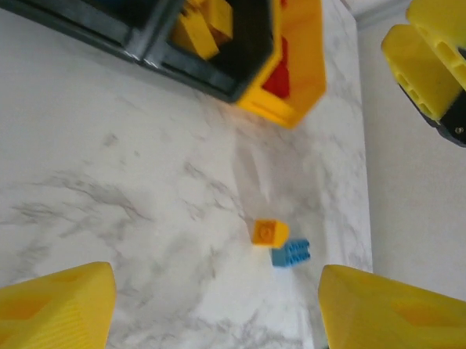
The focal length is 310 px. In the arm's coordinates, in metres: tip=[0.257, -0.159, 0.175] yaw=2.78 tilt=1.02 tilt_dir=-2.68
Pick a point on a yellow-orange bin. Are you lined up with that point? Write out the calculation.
Yellow-orange bin: pixel (296, 17)
Where the gripper would land, going straight down: (37, 253)
Gap right in the picture ≈ 0.271 m
Gap up in the picture ≈ 0.304 m
Picture right, in the arm's axes = (cos(yaw), sin(yaw)) = (cos(2.78), sin(2.78)) = (-0.935, 0.354)
Picture up, in the arm's axes = (-sin(yaw), cos(yaw)) = (-0.354, -0.935)
Move = gap right * picture right + gap up * picture up = 0.271 * (-0.935, 0.354) + 0.304 * (-0.354, -0.935) = (-0.361, -0.188) m
New position = tip + move = (0.257, -0.159) + (-0.361, -0.188) = (-0.104, -0.347) m
Distance to move = sqrt((-0.361)^2 + (-0.188)^2) = 0.407 m
Lined up (within 0.02 m)? 0.407 >= 0.02, so no
